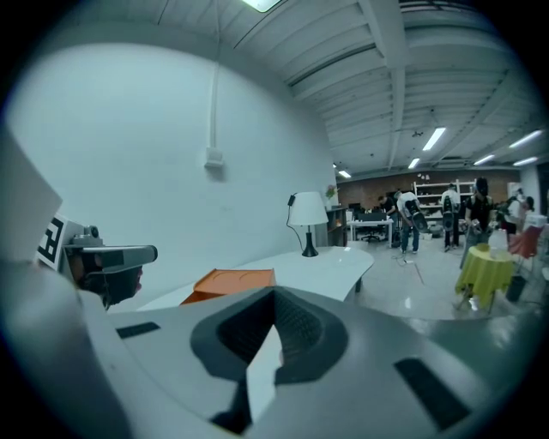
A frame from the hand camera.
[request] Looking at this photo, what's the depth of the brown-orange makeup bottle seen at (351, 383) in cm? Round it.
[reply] Brown-orange makeup bottle not found.
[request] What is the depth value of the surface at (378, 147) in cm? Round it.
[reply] 265
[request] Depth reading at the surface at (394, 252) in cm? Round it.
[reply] 254
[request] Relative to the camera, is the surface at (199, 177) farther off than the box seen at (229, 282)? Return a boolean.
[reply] True
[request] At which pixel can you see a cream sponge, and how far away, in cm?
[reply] Cream sponge not visible.
